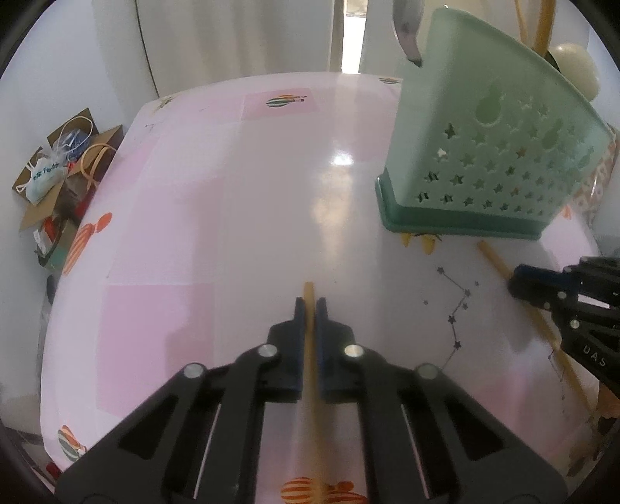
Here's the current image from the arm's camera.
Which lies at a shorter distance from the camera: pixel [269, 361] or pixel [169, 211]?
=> pixel [269, 361]
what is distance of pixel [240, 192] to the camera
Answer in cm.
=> 17.6 cm
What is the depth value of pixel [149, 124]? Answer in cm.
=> 25.8 cm
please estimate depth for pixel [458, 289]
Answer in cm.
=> 13.6 cm
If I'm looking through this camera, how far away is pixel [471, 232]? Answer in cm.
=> 15.4 cm
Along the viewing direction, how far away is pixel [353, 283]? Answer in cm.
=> 13.9 cm
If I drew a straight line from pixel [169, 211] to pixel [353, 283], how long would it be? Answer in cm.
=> 15.1 cm
